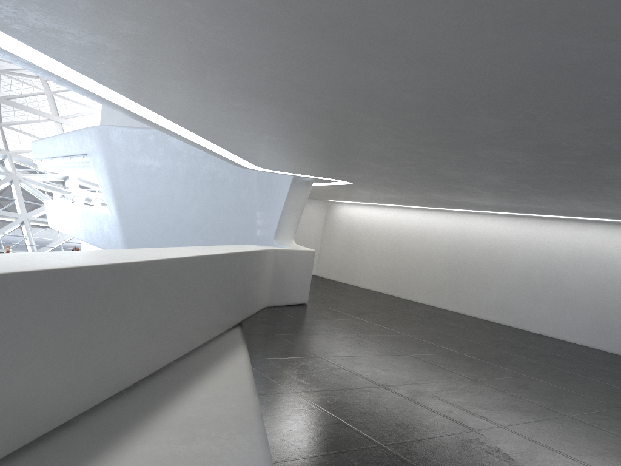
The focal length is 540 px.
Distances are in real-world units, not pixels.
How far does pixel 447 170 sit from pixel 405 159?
1310 mm

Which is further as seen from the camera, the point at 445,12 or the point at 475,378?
the point at 475,378

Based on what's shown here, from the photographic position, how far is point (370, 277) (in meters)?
24.5

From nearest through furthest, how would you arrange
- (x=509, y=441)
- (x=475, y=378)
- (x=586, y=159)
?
(x=509, y=441) → (x=586, y=159) → (x=475, y=378)

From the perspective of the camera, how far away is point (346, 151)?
9.74m

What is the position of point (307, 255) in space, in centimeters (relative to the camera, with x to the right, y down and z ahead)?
(-8, 68, 1659)

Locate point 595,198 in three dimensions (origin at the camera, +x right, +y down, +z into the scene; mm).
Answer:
(6120, -750, 11560)

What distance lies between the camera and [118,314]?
6513 mm

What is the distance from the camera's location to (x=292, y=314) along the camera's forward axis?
14.7 metres

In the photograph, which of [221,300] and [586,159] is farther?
[221,300]

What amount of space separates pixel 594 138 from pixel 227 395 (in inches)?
229

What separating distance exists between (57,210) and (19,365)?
1323 inches

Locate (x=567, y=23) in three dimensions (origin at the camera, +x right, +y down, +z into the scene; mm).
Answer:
(1636, -1334, 3425)

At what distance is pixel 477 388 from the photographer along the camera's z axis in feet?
31.4

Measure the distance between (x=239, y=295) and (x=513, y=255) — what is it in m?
11.0

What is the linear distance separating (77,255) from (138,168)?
18365 millimetres

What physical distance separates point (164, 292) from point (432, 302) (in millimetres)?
15493

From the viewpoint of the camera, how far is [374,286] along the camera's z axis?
24.2 metres

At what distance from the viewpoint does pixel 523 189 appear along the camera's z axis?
11.8 meters

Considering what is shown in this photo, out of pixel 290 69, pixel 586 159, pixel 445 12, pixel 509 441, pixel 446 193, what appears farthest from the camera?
pixel 446 193

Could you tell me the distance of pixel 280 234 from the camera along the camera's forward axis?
1874 centimetres

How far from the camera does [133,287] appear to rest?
22.3 ft

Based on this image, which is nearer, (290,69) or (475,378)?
(290,69)
